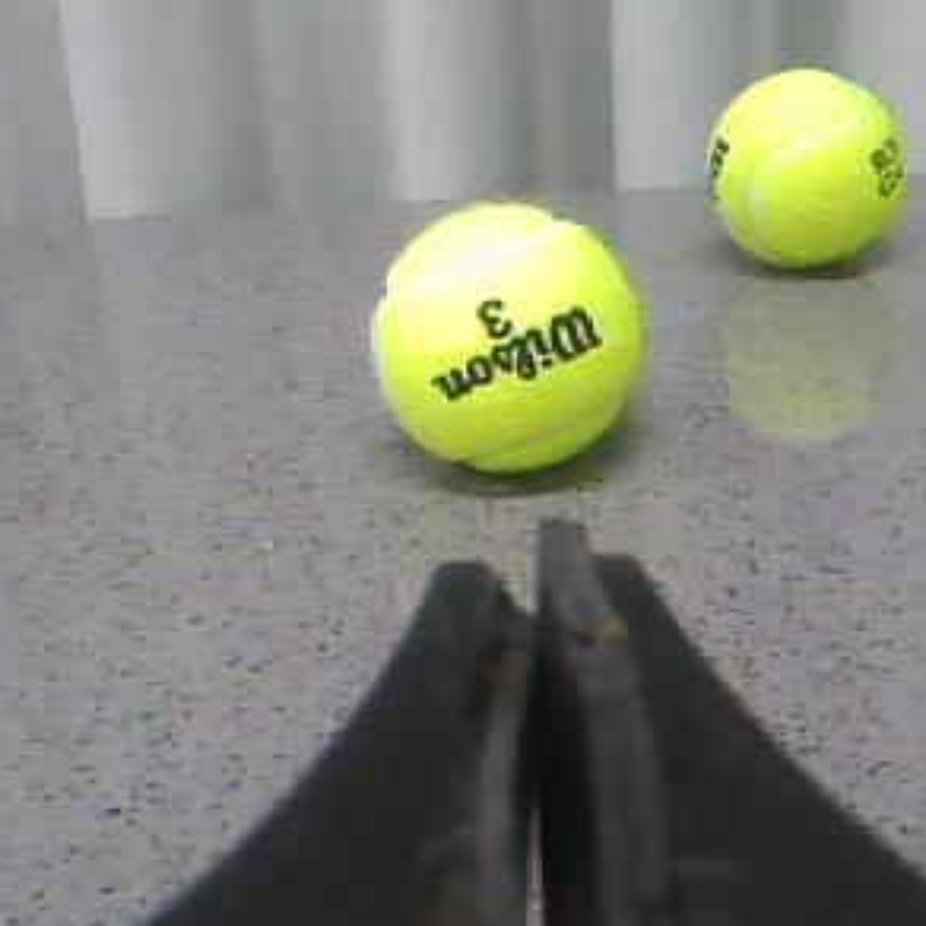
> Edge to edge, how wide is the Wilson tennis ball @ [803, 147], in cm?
~6.4cm
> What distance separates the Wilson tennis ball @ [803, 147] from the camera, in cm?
~51.0cm
